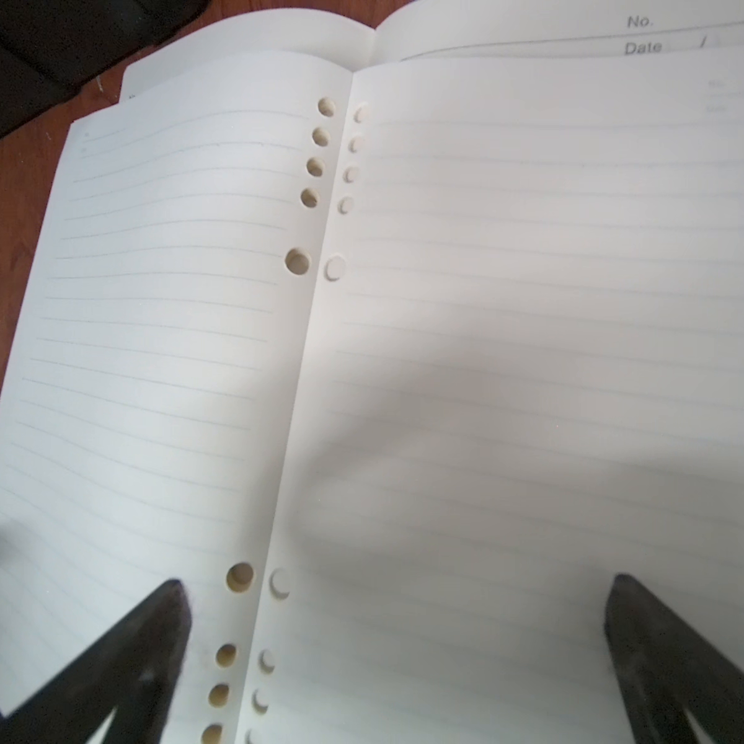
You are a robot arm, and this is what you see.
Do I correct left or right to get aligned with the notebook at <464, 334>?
right
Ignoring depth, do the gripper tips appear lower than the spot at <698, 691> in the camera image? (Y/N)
N
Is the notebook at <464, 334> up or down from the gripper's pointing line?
up
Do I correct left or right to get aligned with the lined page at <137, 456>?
left
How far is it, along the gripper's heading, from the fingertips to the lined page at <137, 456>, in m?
0.05 meters
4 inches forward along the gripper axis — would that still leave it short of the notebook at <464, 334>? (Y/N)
N
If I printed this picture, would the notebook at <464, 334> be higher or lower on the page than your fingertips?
higher
